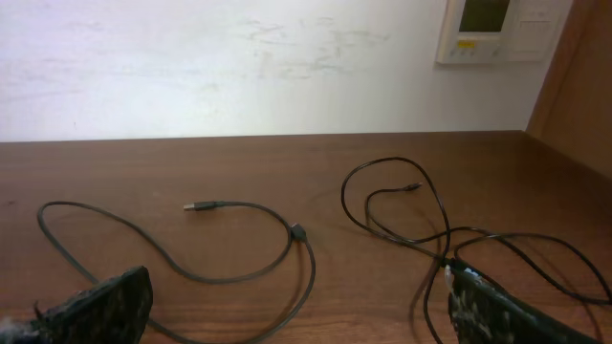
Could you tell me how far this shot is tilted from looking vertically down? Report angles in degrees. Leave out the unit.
61
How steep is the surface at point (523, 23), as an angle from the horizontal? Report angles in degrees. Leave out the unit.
89
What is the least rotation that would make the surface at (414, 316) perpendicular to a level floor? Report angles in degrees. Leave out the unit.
90
